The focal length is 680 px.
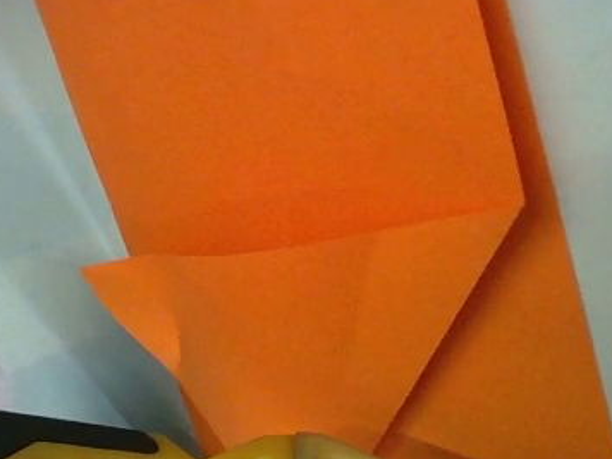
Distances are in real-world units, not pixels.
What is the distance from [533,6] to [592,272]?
28 mm

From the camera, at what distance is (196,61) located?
0.11m

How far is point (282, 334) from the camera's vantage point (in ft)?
0.38

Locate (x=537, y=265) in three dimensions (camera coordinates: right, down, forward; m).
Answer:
(0.026, 0.004, 0.077)

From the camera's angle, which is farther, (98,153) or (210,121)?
(98,153)

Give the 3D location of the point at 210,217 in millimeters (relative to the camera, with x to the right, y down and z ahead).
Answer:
(-17, -2, 123)

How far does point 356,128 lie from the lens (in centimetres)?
9.1

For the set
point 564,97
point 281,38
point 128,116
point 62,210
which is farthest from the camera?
point 62,210

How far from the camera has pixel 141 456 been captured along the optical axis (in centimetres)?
14.4

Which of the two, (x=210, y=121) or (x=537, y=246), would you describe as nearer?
(x=537, y=246)

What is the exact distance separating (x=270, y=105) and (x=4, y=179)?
0.13 meters

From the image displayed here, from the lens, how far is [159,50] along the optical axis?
119 millimetres

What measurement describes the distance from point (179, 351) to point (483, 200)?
0.278ft

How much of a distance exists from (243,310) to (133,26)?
0.182 feet

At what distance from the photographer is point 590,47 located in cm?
6.6

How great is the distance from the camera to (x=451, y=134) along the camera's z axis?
80 mm

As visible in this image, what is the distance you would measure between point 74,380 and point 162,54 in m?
0.13

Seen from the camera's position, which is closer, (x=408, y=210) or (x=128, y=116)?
(x=408, y=210)

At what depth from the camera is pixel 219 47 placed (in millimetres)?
106

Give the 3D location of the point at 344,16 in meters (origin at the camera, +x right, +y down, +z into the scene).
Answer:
(0.005, -0.027, 0.086)

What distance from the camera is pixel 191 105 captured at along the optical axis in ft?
0.38

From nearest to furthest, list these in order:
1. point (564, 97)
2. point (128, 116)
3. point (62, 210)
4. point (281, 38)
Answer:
point (564, 97) → point (281, 38) → point (128, 116) → point (62, 210)

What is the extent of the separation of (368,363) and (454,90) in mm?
45
